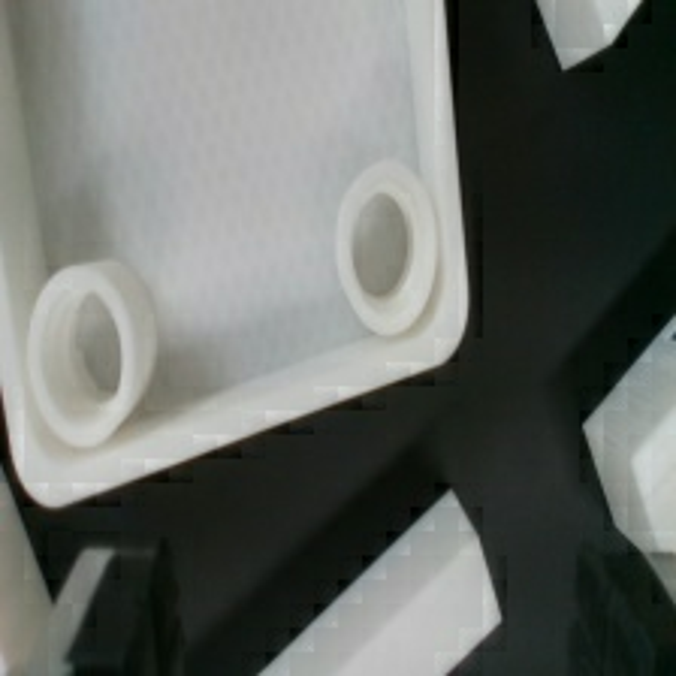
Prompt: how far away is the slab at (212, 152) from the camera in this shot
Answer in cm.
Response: 18.0 cm or so.

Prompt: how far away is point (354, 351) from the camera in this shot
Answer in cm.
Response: 18.0 cm or so.

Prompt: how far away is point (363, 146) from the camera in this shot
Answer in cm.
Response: 18.6 cm or so.

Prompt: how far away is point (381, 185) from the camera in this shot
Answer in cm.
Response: 16.2 cm or so.

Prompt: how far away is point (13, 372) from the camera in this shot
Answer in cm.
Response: 15.9 cm or so.

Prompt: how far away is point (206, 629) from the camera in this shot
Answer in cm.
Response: 19.3 cm or so.

